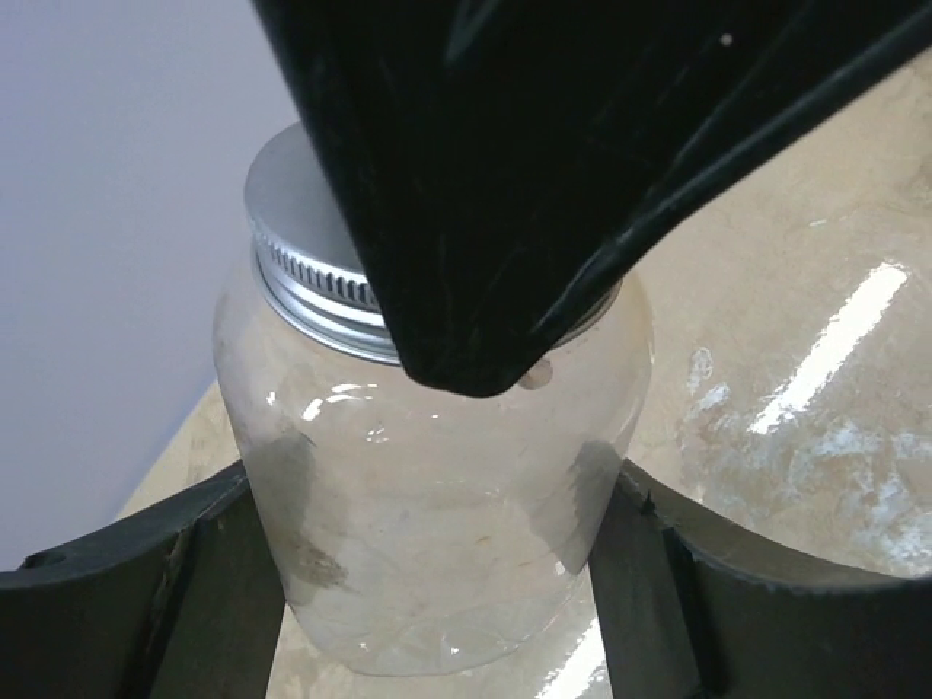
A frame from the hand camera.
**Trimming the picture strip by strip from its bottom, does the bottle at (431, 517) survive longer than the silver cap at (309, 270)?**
no

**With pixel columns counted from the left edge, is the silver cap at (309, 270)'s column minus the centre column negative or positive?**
negative

